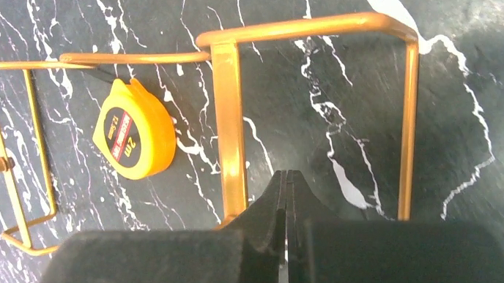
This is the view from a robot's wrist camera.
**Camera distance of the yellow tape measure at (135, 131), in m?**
Approx. 0.193 m.

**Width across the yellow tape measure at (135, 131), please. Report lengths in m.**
Approx. 0.058 m.

